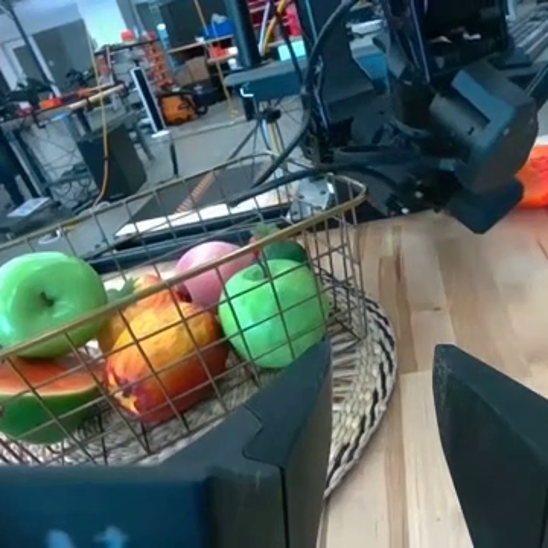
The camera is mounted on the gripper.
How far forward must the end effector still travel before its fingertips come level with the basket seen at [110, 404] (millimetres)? 193
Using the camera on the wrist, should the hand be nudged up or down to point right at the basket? down
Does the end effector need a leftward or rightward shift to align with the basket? left
